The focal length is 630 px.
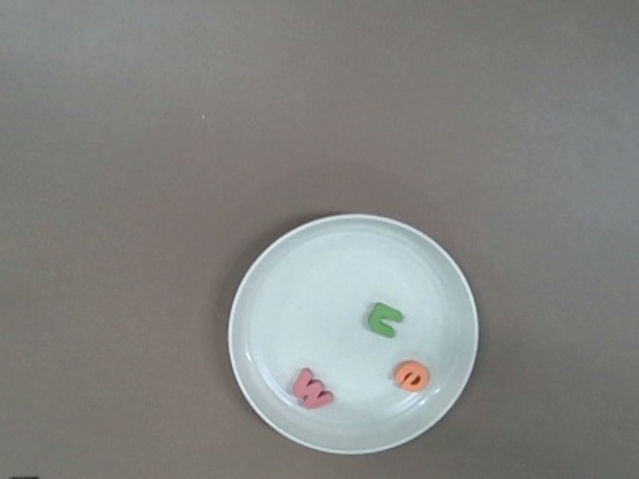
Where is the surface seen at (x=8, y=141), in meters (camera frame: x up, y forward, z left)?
(0.079, 0.491, 0.248)

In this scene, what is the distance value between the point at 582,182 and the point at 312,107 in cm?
22.2

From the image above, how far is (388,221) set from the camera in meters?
0.49

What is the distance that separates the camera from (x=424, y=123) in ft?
1.66

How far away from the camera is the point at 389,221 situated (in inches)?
19.24

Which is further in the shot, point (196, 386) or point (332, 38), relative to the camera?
point (196, 386)

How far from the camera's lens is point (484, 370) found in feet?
1.76

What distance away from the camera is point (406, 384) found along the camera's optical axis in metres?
0.53

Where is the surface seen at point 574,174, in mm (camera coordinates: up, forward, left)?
(51, 517, -201)

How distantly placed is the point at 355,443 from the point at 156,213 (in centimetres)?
25.2

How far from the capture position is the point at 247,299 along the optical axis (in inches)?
19.74

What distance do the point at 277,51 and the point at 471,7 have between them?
15.1cm

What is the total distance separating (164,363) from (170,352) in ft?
0.04

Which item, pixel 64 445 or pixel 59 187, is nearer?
pixel 59 187

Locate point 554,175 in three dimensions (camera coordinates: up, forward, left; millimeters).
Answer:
(50, 516, -185)

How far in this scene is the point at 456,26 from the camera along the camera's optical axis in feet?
1.63

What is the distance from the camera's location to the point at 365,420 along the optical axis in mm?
530

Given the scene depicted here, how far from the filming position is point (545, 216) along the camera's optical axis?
520 mm

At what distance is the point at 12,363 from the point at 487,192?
0.42 m

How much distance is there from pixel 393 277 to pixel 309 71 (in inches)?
6.87

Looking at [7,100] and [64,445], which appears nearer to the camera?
[7,100]
